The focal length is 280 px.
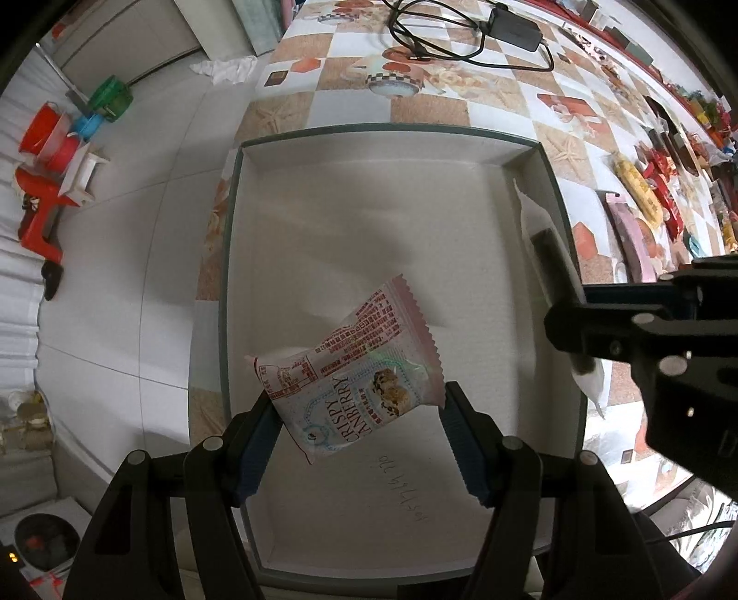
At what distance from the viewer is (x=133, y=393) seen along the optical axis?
0.599 m

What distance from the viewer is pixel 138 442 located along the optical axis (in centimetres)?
58.2

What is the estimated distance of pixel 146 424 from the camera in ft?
1.934

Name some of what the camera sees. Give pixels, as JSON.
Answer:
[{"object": "shallow white box", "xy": [369, 139]}, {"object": "Crispy Cranberry packet", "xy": [351, 383]}]
